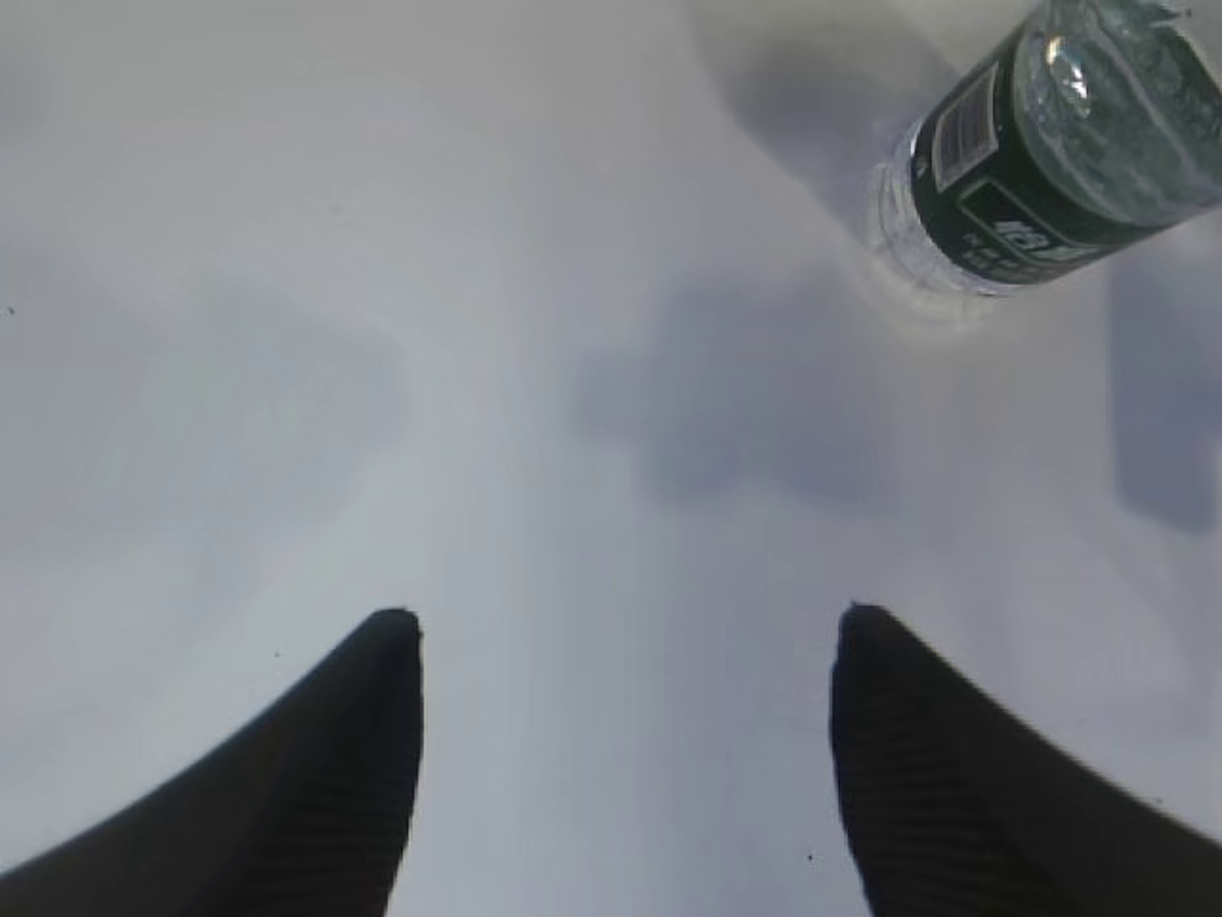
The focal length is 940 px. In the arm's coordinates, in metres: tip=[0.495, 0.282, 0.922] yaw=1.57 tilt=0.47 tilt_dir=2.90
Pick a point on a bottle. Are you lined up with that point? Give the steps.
Bottle: at (1075, 144)
Going straight down, the gripper lands at: (557, 585)
Error right in the image ≈ 0.101 m
Error up in the image ≈ 0.098 m
Image right, in the arm's axes = (cos(yaw), sin(yaw)) = (cos(1.57), sin(1.57)) = (0.001, 1.000)
Image up, in the arm's axes = (-sin(yaw), cos(yaw)) = (-1.000, 0.001)
Move = error right · image right + error up · image up = 0.101 · (0.001, 1.000) + 0.098 · (-1.000, 0.001) = (-0.098, 0.101) m
Goal = tip + move = (0.495, 0.282) + (-0.098, 0.101) = (0.397, 0.383) m
Length of the move = √((-0.098)² + 0.101²) = 0.141 m
Lined up (within 0.02 m)? 0.141 ≥ 0.02, so no
